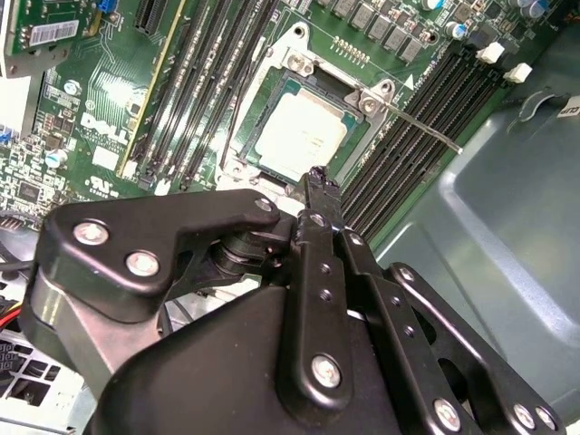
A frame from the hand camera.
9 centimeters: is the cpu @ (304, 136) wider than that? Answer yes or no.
No.
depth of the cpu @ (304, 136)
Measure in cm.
20.2 centimeters.
